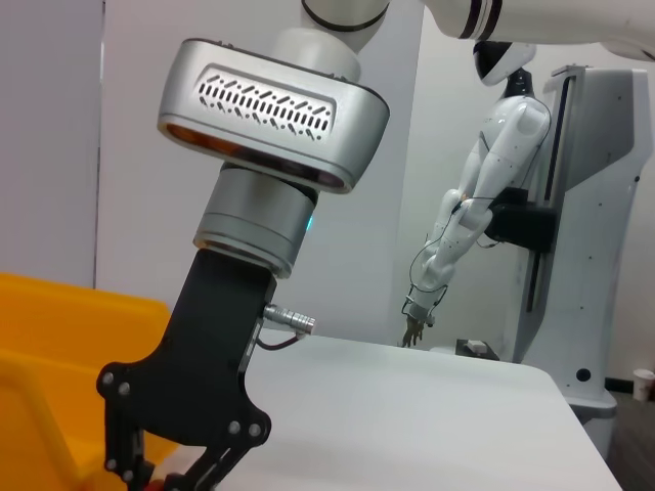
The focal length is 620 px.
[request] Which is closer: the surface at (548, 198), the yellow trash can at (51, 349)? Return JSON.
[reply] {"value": "yellow trash can at (51, 349)"}
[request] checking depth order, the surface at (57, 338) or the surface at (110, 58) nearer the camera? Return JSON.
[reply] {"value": "surface at (57, 338)"}
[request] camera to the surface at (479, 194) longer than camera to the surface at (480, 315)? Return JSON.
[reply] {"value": false}
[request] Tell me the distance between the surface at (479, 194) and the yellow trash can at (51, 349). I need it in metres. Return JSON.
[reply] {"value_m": 1.57}
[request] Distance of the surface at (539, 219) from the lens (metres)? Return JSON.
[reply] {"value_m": 1.96}
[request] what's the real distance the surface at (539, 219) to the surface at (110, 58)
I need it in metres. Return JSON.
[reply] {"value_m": 1.50}
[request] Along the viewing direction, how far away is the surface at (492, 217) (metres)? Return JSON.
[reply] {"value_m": 1.93}
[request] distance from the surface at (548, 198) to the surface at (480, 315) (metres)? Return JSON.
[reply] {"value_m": 0.72}
